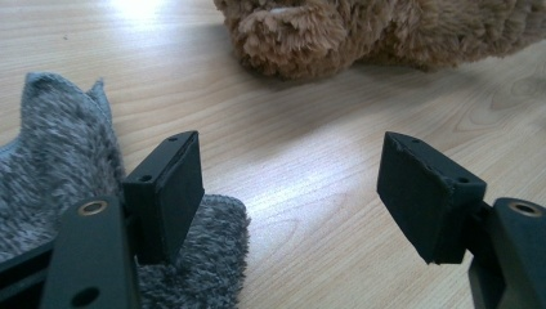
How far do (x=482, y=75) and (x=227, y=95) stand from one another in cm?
29.6

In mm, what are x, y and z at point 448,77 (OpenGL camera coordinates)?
(189, 83, -299)

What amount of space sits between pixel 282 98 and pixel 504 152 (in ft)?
0.657

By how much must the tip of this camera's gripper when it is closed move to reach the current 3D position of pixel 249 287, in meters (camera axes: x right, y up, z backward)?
(-0.017, -0.070, -0.030)

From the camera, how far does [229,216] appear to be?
0.433 ft

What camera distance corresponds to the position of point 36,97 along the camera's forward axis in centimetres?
13.1

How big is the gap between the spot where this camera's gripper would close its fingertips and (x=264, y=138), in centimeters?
8.9

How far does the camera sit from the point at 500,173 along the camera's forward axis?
226mm

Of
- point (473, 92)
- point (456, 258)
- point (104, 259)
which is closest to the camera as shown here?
point (104, 259)

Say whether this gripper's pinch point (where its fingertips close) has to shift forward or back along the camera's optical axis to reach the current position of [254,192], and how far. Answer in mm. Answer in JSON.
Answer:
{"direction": "forward", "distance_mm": 62}

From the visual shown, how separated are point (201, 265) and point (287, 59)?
150 millimetres

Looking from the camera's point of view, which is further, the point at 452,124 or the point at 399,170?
the point at 452,124

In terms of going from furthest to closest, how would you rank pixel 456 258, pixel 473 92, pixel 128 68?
pixel 473 92 → pixel 128 68 → pixel 456 258

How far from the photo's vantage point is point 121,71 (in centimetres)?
20.6

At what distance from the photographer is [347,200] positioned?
0.180m

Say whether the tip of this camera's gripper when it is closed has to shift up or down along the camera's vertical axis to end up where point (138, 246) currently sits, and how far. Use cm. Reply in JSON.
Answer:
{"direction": "down", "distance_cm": 2.8}

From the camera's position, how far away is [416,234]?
0.082 m

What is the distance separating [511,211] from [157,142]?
17.2 cm

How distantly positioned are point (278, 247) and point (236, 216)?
0.035 meters

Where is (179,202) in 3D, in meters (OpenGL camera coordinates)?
(-0.027, -0.014, -0.082)

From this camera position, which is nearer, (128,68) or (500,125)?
(128,68)

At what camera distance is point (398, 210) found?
0.302 ft

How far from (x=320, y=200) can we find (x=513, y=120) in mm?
241

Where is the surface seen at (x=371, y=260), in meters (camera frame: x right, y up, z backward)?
(0.056, -0.060, -0.159)

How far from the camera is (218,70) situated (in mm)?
229

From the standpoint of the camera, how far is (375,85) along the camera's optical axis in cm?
26.1

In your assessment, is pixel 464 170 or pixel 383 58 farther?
pixel 383 58
